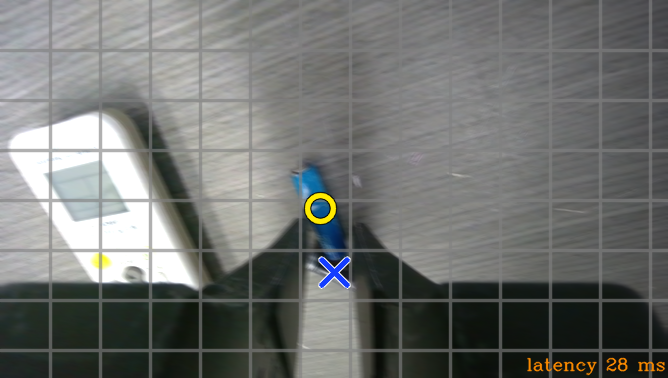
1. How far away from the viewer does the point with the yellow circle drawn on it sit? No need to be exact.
6 inches.
